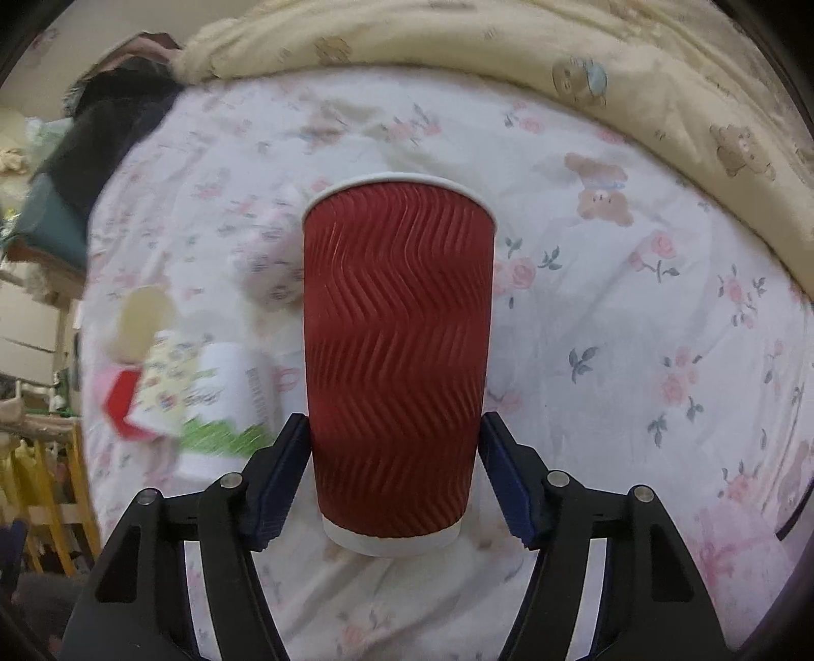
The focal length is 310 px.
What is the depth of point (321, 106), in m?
0.273
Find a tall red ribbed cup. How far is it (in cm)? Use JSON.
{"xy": [400, 256], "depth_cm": 9.2}
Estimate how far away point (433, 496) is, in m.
0.093
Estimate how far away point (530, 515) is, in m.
0.064
